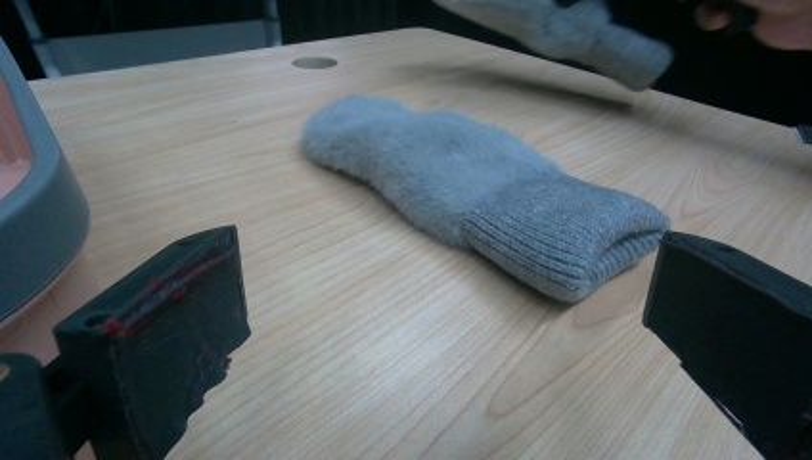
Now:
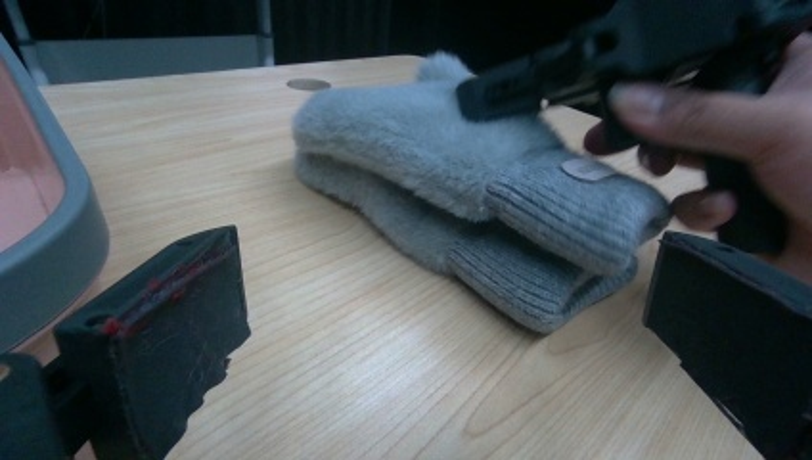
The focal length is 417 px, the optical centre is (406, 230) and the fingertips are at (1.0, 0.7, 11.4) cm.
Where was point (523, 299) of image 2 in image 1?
[546, 266]
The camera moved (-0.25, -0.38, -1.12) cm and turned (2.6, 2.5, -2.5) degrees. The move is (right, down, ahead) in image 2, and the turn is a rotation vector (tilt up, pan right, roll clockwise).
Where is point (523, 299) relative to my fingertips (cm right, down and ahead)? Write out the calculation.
In image 1: (546, 266)
Lens distortion: small
Corrected for the turn = (546, 266) rotated by (-2.6, -2.5, 2.5) degrees = (525, 290)
Shift in y = 290 - 299 = -9 px, too small to triangulate
Estimated depth: about 18.2 cm
Right of the camera = (x - centre x) * depth / focal length = (523 - 406) * 18.2 / 417 = 5.1 cm
Down from the camera = (y - centre y) * depth / focal length = (299 - 230) * 18.2 / 417 = 3.0 cm
Offset = (right, down, depth) - fingertips = (5.1, 3.0, 18.2) - (1.0, 0.7, 11.4) = (4.1, 2.3, 6.8) cm
Between the fingers? no
